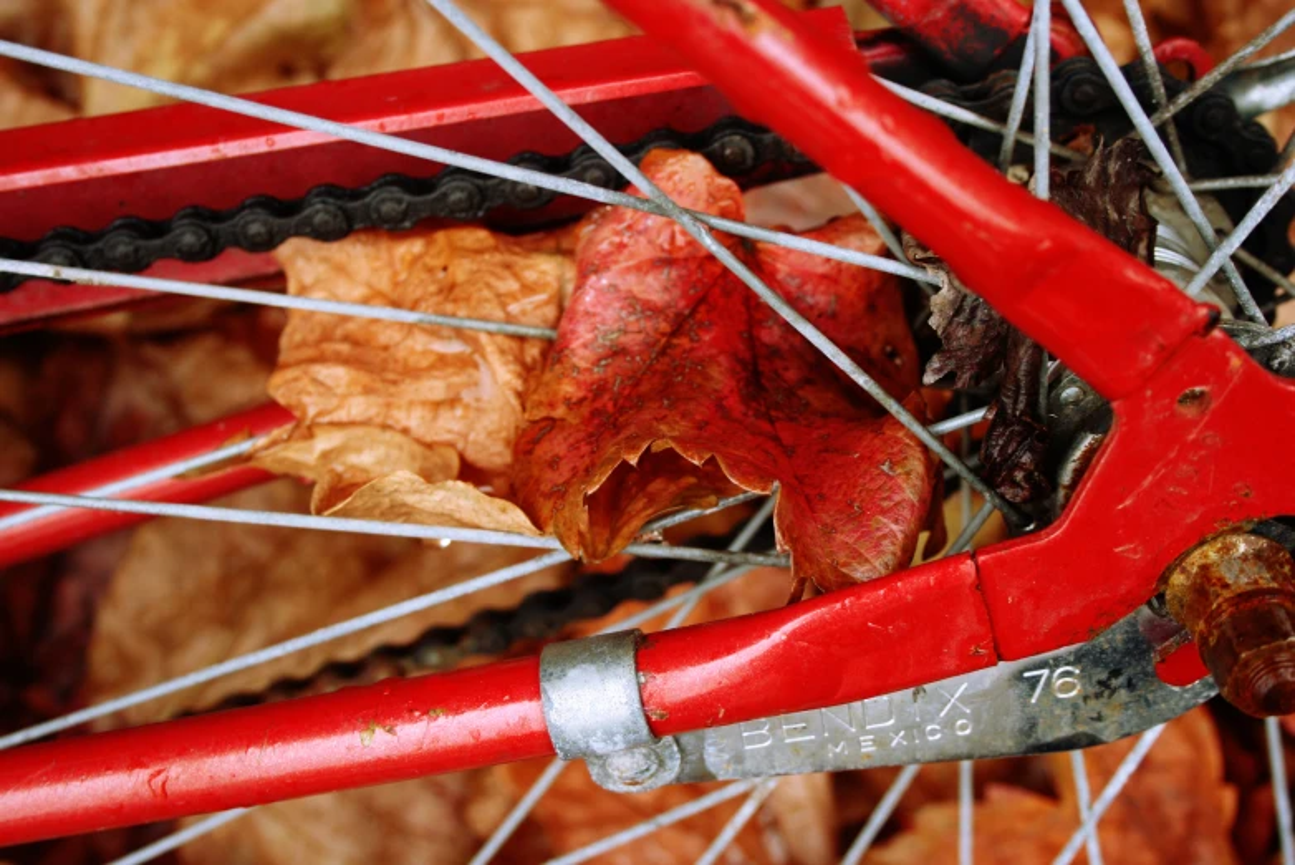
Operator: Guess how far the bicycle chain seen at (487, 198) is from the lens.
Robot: ~28.4 centimeters
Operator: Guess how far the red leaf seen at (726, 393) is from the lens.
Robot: ~26.3 centimeters
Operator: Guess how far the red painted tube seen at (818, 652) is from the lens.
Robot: ~23.1 centimeters
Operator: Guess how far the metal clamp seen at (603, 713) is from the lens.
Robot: ~23.5 centimeters
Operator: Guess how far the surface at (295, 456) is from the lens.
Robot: ~27.6 centimeters
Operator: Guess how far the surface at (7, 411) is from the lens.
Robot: ~39.5 centimeters
